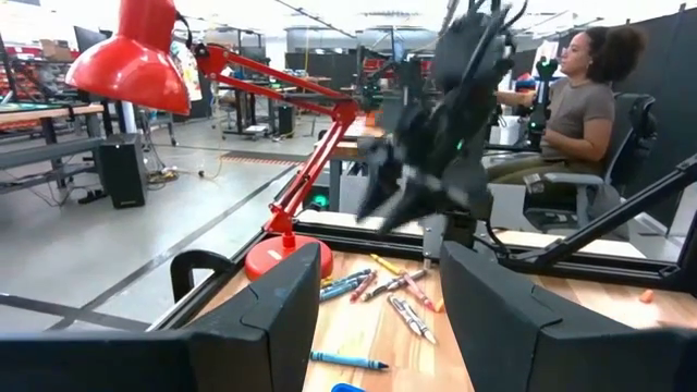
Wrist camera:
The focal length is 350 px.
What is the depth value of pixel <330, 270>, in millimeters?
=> Its depth is about 594 millimeters.
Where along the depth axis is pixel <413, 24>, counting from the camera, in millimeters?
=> Roughly 4738 millimeters from the viewpoint.
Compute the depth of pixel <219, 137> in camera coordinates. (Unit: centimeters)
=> About 576 centimeters from the camera.
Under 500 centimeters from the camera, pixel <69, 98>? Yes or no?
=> yes
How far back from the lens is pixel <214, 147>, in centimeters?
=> Depth: 528 centimeters.
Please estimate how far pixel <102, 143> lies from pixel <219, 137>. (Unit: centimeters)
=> I get 281 centimeters.
